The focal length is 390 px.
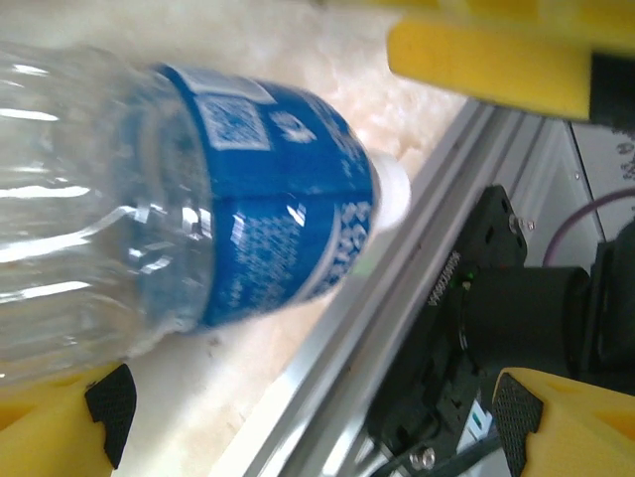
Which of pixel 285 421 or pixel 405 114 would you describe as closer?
pixel 285 421

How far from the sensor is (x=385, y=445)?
18.6cm

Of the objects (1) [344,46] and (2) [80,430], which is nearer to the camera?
(2) [80,430]

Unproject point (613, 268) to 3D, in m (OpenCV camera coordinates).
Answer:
(0.138, 0.012, 0.176)

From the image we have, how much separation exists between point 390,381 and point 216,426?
0.316 ft

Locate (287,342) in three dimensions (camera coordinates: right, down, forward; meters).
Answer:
(-0.010, 0.040, 0.158)

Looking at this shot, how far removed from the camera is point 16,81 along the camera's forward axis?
0.331 ft

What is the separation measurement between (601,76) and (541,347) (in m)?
0.129

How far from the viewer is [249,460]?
146mm

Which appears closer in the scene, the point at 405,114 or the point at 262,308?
the point at 262,308

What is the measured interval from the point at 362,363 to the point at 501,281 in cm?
8.9

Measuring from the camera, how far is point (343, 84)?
18.9cm

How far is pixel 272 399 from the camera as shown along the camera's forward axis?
160 mm

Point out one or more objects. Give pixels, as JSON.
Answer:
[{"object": "blue-labelled clear bottle", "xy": [268, 209]}]

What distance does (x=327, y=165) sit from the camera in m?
0.090

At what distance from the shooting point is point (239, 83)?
0.093 m

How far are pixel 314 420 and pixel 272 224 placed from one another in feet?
0.412

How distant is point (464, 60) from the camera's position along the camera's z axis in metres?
0.119
